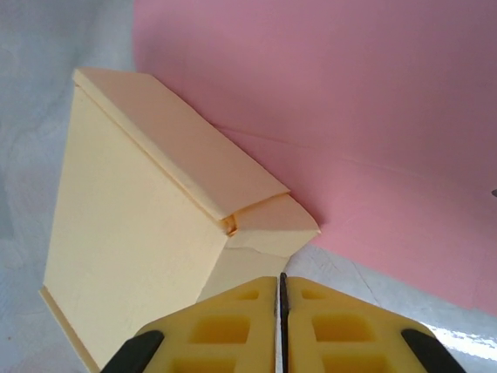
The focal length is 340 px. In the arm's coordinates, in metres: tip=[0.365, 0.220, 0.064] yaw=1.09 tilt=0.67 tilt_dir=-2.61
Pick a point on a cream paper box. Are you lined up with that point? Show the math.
Cream paper box: at (169, 218)
Where the gripper would land, going straight down: (352, 239)
Offset right in the image ≈ -0.053 m
Offset up in the image ≈ 0.012 m
Image right, in the arm's axes = (cos(yaw), sin(yaw)) = (cos(1.09), sin(1.09)) = (0.462, 0.887)
Image up, in the arm's axes = (-sin(yaw), cos(yaw)) = (-0.887, 0.462)
Move = offset right × image right + offset up × image up = -0.053 × (0.462, 0.887) + 0.012 × (-0.887, 0.462) = (-0.035, -0.041) m
New position = tip + move = (0.365, 0.220) + (-0.035, -0.041) = (0.330, 0.179) m
Distance to move = √((-0.035)² + (-0.041)²) = 0.054 m
Lined up (within 0.02 m)? 0.054 ≥ 0.02, so no
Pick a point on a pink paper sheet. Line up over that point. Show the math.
Pink paper sheet: at (388, 83)
Where the gripper would land, going straight down: (352, 239)
Offset right in the image ≈ 0.013 m
Offset up in the image ≈ 0.060 m
Image right, in the arm's axes = (cos(yaw), sin(yaw)) = (cos(1.09), sin(1.09)) = (0.462, 0.887)
Image up, in the arm's axes = (-sin(yaw), cos(yaw)) = (-0.887, 0.462)
Move = offset right × image right + offset up × image up = 0.013 × (0.462, 0.887) + 0.060 × (-0.887, 0.462) = (-0.047, 0.039) m
New position = tip + move = (0.365, 0.220) + (-0.047, 0.039) = (0.318, 0.259) m
Distance to move = √((-0.047)² + 0.039²) = 0.061 m
Lined up before the move (within 0.02 m)? 0.061 ≥ 0.02, so no
